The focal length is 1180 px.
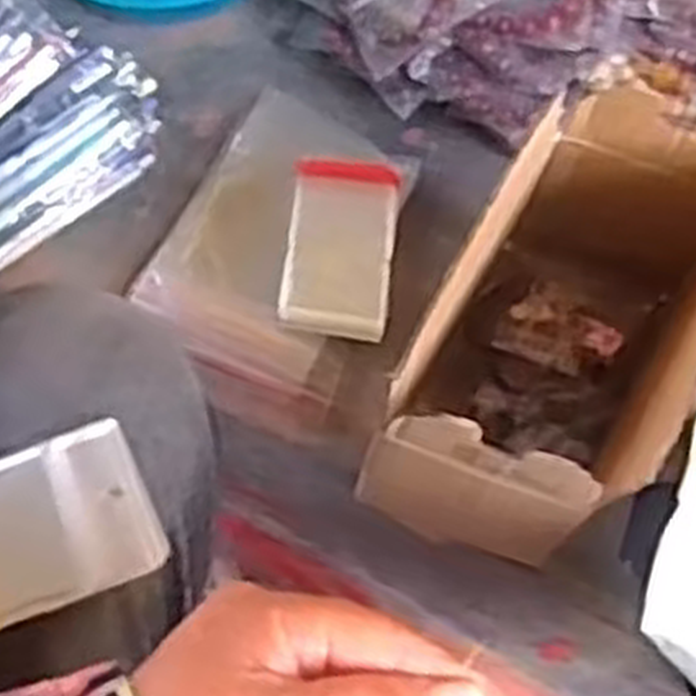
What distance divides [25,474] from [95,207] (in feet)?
1.20

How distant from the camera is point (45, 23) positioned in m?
0.76

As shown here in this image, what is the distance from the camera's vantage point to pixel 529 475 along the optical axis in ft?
1.85

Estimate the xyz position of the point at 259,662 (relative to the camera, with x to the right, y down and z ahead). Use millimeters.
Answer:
(-23, 77, 304)

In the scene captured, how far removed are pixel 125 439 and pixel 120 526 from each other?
3.2 centimetres

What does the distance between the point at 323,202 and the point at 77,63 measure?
18.5 cm

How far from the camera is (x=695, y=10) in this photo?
0.73 metres

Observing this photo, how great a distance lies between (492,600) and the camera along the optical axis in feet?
2.51

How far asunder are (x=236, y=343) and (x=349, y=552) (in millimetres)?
187

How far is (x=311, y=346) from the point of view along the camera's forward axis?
0.73 m

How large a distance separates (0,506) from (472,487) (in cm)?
26.4

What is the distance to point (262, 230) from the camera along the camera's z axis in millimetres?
753

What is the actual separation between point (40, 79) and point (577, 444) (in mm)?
395

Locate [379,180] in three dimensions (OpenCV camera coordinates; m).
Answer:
(0.020, -0.109, 0.769)

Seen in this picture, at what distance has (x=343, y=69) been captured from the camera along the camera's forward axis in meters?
0.81

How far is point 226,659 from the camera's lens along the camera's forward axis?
0.30 metres

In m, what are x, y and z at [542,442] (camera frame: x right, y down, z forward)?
(0.103, 0.049, 0.668)

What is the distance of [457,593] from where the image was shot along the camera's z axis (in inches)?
30.90
